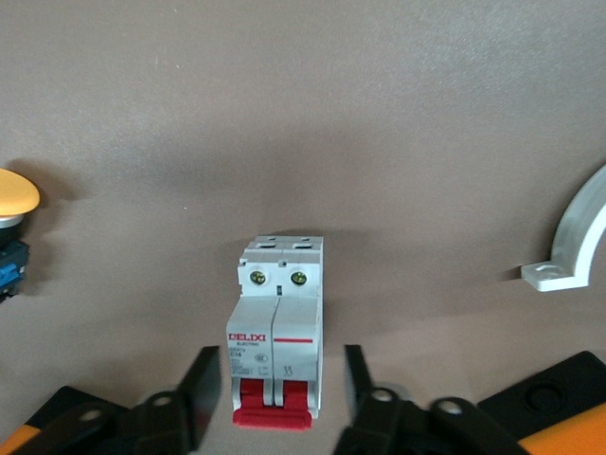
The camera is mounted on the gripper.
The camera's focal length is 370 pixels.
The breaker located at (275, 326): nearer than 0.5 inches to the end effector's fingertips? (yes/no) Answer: No.
